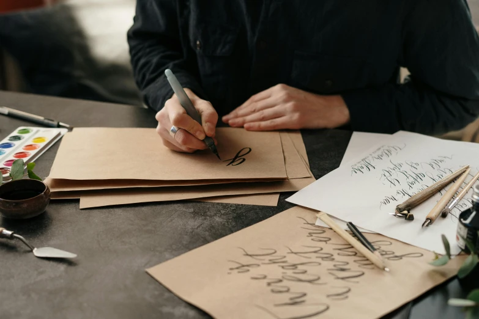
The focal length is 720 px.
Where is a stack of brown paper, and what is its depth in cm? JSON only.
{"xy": [176, 172], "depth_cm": 97.0}
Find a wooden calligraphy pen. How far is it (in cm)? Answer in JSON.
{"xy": [424, 195], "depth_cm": 91.2}
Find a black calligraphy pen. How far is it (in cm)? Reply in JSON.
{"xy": [188, 107], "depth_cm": 106.4}
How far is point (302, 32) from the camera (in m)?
1.212
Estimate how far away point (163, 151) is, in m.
1.032
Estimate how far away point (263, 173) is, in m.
0.968
